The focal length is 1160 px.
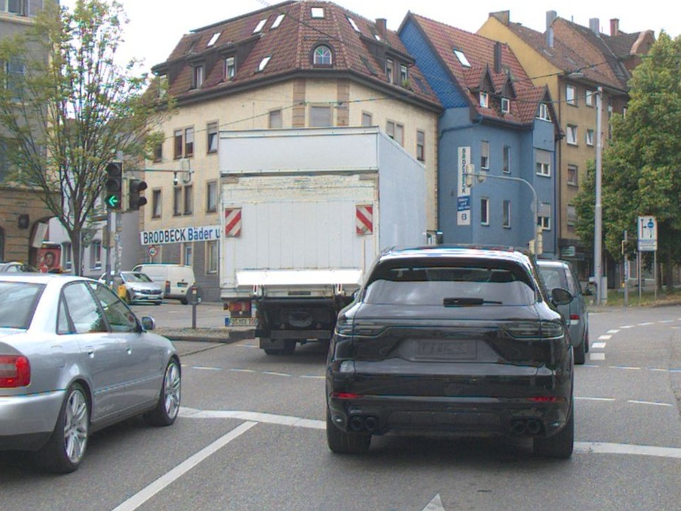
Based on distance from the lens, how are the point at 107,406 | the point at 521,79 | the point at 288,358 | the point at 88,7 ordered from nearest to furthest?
1. the point at 107,406
2. the point at 288,358
3. the point at 88,7
4. the point at 521,79

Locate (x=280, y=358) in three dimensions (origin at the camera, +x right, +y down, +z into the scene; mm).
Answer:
(-973, 1610, 19258)

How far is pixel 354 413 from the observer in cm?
843

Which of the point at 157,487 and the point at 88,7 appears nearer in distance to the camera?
the point at 157,487

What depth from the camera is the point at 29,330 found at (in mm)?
7987

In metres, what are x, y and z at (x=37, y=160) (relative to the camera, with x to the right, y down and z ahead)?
(-10.95, -3.31, 42.77)

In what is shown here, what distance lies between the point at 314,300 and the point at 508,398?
957 cm

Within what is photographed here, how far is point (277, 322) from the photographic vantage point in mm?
18120

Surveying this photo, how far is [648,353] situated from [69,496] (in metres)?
14.7

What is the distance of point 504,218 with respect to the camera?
7180 cm

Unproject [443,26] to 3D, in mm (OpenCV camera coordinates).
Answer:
(6576, -13995, 74031)

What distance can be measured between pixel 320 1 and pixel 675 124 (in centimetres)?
2101

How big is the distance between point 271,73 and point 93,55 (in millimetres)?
19307

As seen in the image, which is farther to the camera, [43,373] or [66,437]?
[66,437]

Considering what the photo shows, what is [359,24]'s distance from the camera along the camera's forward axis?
222ft

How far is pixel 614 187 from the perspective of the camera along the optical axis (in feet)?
189

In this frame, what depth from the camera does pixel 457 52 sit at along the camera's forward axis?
240ft

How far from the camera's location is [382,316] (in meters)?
8.38

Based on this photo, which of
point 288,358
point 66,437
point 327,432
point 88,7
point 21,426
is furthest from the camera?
point 88,7

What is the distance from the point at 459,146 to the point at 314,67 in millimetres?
12984

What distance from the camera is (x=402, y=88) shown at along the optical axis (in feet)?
217

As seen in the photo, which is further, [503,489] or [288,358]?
[288,358]

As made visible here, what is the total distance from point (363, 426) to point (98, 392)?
2.00 m
